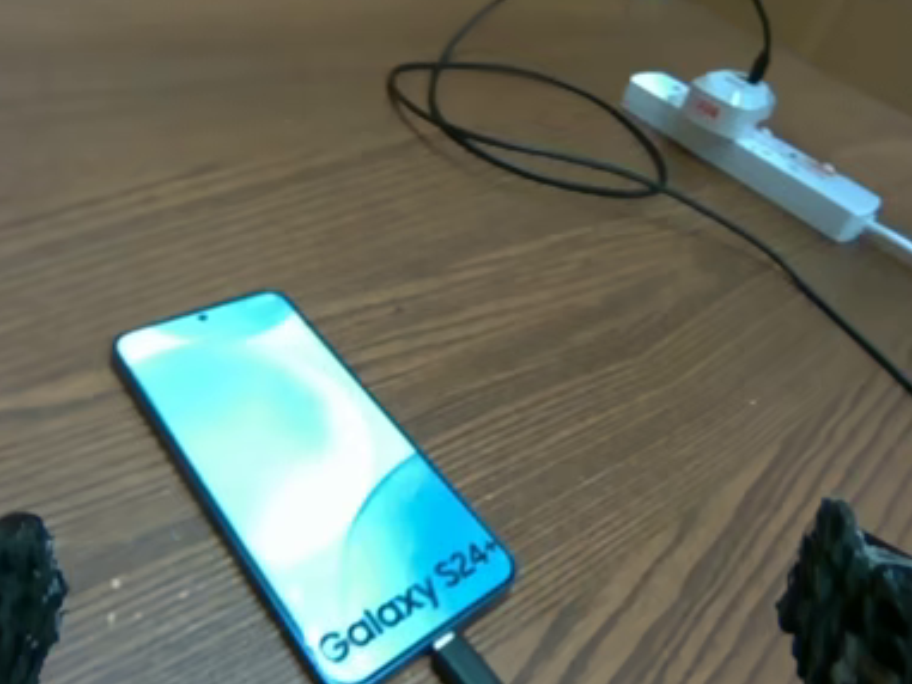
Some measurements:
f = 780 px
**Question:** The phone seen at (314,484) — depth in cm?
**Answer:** In camera coordinates, the phone seen at (314,484) has a depth of 26.4 cm.

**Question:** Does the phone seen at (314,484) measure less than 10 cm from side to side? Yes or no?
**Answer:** Yes

